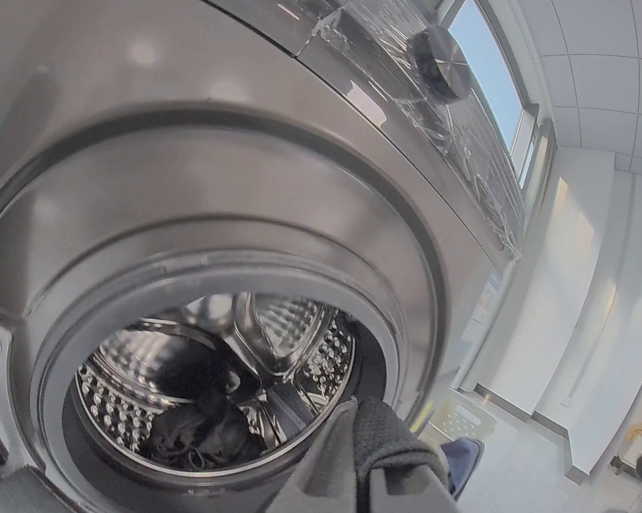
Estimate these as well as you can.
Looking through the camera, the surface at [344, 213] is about 0.158 m away.
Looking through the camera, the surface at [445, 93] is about 0.138 m away.
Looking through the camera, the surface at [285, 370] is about 0.531 m away.
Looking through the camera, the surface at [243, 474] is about 0.244 m away.
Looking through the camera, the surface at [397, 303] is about 0.207 m away.
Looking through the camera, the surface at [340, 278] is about 0.162 m away.
